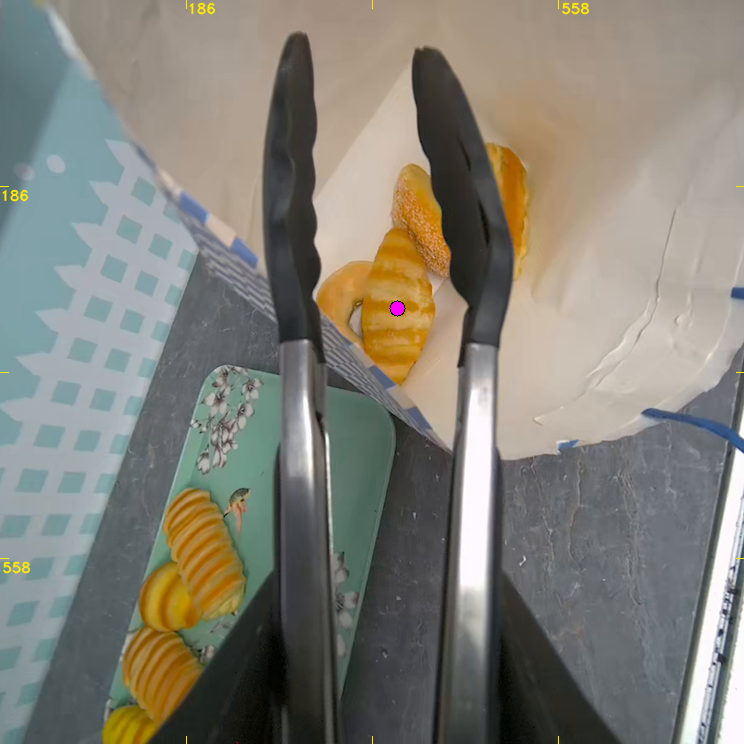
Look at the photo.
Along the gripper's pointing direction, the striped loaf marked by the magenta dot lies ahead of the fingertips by 11.6 inches.
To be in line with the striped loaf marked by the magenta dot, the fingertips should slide 0.6 inches right.
